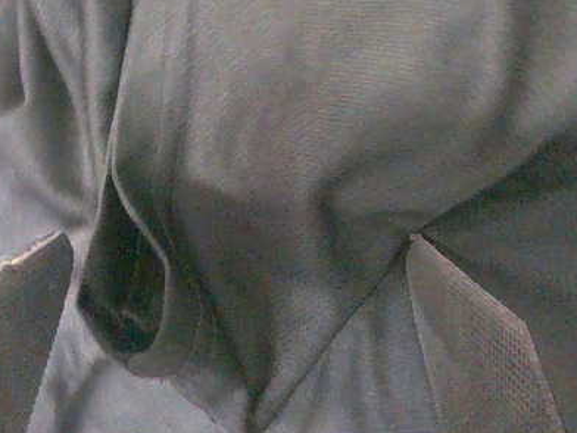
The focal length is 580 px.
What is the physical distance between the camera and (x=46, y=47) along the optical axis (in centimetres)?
16.3

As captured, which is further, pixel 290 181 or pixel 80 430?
pixel 80 430

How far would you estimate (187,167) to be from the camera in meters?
0.14

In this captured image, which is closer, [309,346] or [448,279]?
[448,279]

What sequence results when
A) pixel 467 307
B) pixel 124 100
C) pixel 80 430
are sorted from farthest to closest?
pixel 80 430 > pixel 124 100 > pixel 467 307

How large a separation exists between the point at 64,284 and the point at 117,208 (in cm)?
2.4

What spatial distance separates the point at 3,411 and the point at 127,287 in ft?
0.16

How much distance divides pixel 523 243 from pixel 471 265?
0.01 meters

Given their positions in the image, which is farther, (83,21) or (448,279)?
(83,21)

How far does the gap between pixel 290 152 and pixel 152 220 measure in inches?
1.50

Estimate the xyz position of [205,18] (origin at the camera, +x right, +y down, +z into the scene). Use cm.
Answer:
(-1.9, -4.5, 12.8)

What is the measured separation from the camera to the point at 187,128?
0.13 meters

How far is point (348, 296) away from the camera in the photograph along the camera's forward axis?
0.14 m

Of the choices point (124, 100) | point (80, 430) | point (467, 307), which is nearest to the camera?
point (467, 307)

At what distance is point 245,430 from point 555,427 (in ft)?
0.32

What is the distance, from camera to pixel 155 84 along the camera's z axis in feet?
0.43

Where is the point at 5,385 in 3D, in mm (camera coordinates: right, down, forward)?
(-55, 33, 112)

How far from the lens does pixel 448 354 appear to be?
122mm

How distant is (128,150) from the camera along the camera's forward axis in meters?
0.14

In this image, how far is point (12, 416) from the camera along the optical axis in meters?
0.12

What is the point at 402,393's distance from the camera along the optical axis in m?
0.15

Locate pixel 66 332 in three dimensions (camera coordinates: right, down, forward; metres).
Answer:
(-0.072, 0.037, 0.186)
